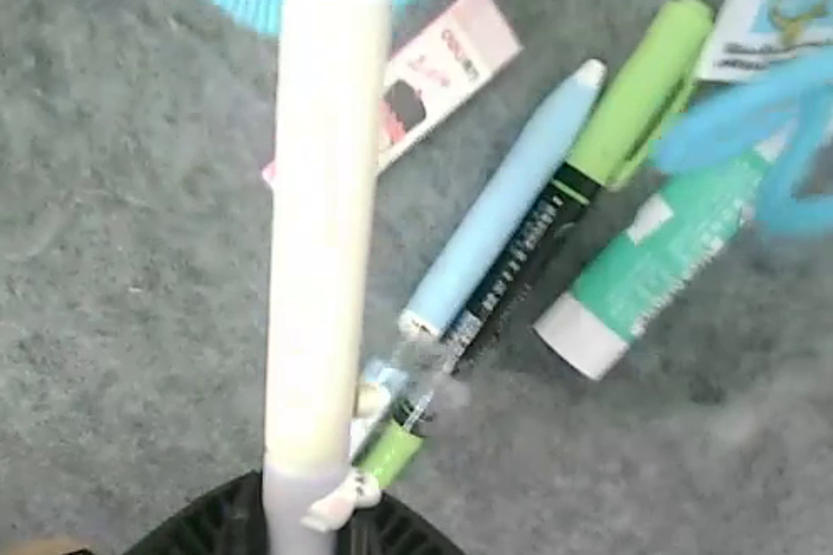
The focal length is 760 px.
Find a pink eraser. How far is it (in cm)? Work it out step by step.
Position in the image: (438, 66)
Edge pixels: (404, 46), (457, 107)
Size in the image = √((457 − 404)² + (107 − 46)²) = 81 px
Physical size ≈ 1.7 cm
Depth = focal length × physical size / size in the image = 760 × 1.7 / 81 = 16.0 cm
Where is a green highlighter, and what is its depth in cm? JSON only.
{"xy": [599, 130], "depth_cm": 17.1}
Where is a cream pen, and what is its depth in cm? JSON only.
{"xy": [325, 231], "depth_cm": 10.4}
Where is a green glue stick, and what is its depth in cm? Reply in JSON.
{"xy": [641, 273], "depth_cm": 17.6}
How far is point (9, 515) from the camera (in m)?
0.217
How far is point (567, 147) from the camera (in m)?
0.172
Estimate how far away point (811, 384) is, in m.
0.202
